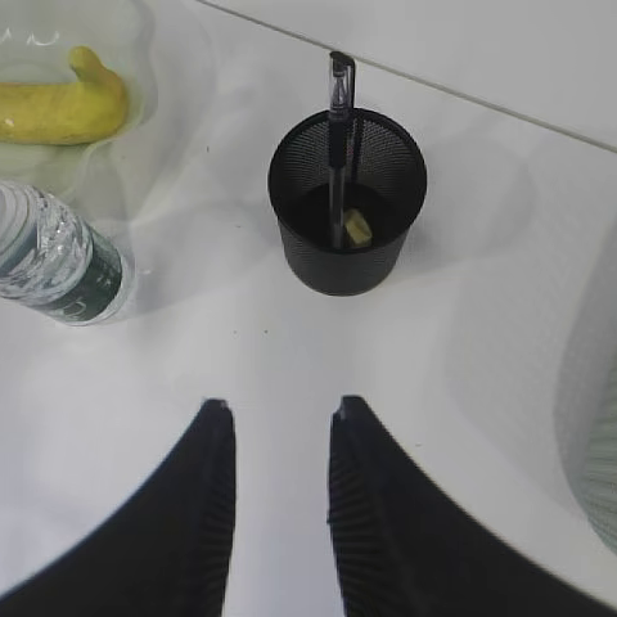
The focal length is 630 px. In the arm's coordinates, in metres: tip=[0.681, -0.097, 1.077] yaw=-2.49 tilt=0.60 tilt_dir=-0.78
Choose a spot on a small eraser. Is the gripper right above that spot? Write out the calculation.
Small eraser: pixel (357, 228)
Going straight down, the gripper lands at: (313, 397)
Offset right in the picture ≈ 0.030 m
Offset up in the picture ≈ 0.105 m
Picture right, in the arm's axes = (cos(yaw), sin(yaw)) = (cos(-2.49), sin(-2.49)) = (-0.795, -0.606)
Picture up, in the arm's axes = (-sin(yaw), cos(yaw)) = (0.606, -0.795)
Move = offset right × picture right + offset up × picture up = 0.030 × (-0.795, -0.606) + 0.105 × (0.606, -0.795) = (0.040, -0.102) m
Target = tip + move = (0.681, -0.097) + (0.040, -0.102) = (0.721, -0.199) m
Length of the move = √(0.040² + (-0.102)²) = 0.110 m
Lined up (within 0.02 m)? 0.110 ≥ 0.02, so no
